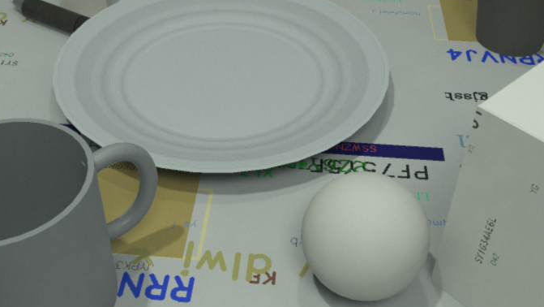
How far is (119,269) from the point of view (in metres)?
0.397

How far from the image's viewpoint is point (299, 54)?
558mm

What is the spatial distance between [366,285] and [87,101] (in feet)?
0.818

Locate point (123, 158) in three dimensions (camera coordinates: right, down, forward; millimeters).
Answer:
(-77, 3, 358)

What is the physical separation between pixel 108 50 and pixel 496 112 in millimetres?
335

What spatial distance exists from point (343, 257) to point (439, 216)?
0.113 m

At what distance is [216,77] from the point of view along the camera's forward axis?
53.2cm

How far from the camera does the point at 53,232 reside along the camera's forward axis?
0.301 m

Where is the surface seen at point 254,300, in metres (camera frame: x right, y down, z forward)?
(-0.010, 0.081, 0.383)

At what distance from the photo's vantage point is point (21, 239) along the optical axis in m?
0.292

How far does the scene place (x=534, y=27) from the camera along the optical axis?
54.5cm

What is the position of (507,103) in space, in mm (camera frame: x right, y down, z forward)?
(106, -23, 314)

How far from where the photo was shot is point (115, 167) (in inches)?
18.11

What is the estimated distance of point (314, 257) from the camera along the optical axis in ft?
1.171

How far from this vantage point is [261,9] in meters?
0.596
